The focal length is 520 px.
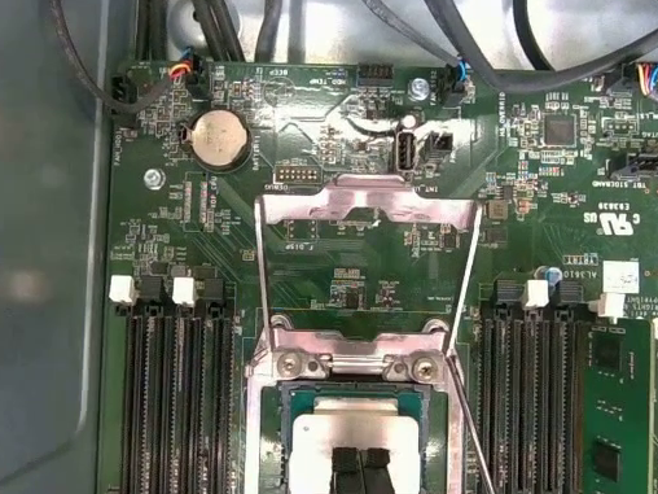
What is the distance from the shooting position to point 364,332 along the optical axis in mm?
180

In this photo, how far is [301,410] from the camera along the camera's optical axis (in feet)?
0.564

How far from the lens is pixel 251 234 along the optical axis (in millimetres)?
184

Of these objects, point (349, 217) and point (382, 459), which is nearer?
point (382, 459)

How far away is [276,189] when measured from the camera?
0.186 metres

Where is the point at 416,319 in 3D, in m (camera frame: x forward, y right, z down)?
(0.181, 0.031, 0.026)

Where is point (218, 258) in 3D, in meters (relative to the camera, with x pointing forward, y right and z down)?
(0.184, -0.039, 0.004)

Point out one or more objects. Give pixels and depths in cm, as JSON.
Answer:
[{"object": "cpu cover", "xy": [310, 200], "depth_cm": 13.8}]

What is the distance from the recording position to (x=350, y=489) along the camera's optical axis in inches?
5.07

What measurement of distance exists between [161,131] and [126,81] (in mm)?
20

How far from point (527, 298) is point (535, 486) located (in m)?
0.067

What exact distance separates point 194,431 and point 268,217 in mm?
86

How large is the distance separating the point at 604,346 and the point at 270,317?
0.354 feet

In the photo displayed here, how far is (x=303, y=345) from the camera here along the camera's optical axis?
17.5 centimetres

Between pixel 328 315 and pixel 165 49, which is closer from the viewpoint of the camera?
pixel 328 315

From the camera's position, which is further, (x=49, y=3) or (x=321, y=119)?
(x=321, y=119)

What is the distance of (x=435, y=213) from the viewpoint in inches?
5.50

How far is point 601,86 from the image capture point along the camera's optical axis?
18.9 cm
